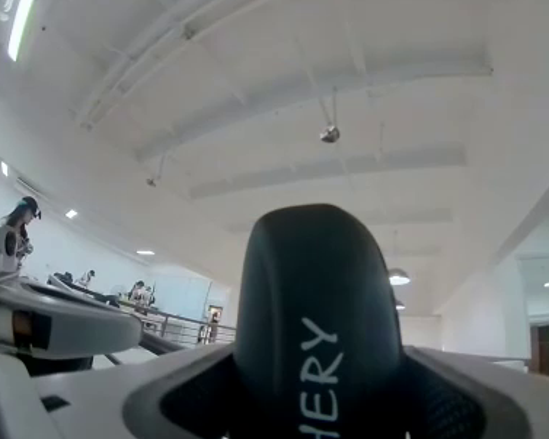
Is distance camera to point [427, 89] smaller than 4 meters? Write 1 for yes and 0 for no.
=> 1
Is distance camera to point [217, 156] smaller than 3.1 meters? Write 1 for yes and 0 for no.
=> 0
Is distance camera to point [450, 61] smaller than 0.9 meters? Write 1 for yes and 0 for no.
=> 0
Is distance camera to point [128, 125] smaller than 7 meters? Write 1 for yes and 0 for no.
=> 1
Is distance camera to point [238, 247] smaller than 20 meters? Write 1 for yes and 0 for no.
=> 1
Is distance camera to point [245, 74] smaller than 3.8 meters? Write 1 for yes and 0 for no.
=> 1
